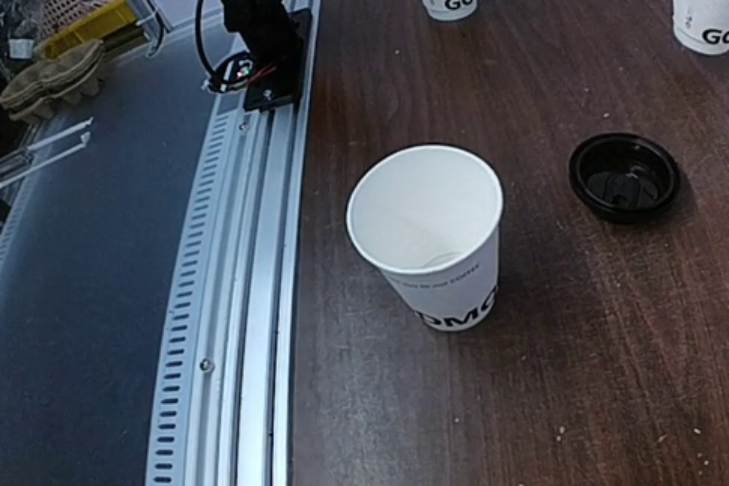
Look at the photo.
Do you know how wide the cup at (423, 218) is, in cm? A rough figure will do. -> 11 cm.
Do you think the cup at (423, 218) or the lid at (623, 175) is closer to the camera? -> The cup.
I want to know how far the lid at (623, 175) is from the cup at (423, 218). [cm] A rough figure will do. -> 20 cm.
